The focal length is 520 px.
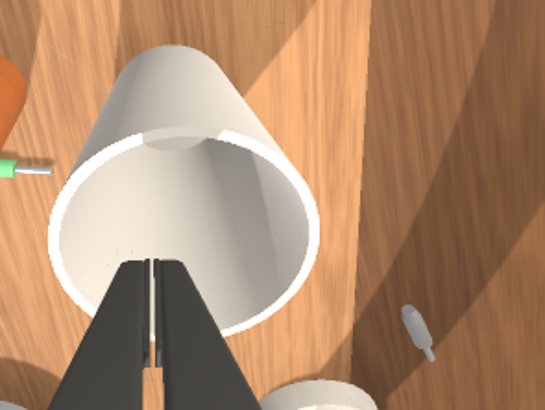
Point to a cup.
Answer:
(185, 194)

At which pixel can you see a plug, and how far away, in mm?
[13, 168], 230 mm

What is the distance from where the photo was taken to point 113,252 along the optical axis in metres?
0.180

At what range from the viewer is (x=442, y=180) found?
0.291 metres

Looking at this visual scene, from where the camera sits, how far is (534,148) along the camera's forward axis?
0.290 metres

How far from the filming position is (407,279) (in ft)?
1.074
